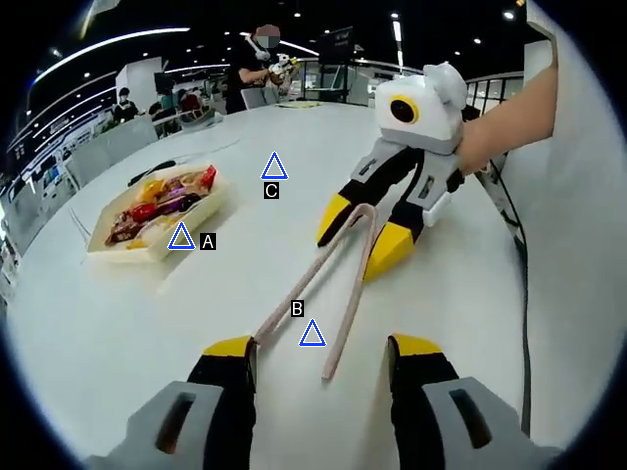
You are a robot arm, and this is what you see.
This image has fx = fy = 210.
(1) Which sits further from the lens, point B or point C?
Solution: Point C.
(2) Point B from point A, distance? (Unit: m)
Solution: Approx. 0.148 m.
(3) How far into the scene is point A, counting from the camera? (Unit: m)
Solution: Approx. 0.168 m.
